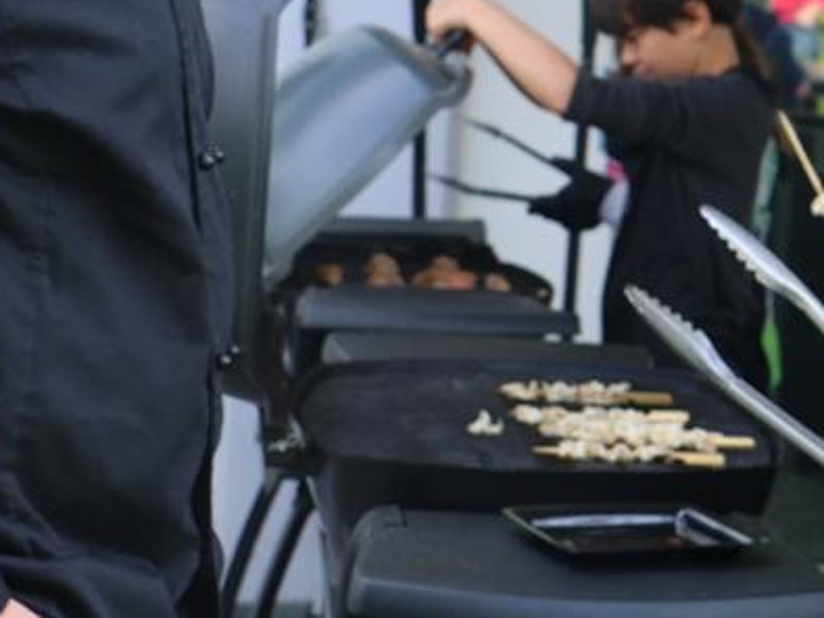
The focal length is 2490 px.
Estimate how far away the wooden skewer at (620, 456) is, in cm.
269.9
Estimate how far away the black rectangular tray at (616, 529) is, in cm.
242.8
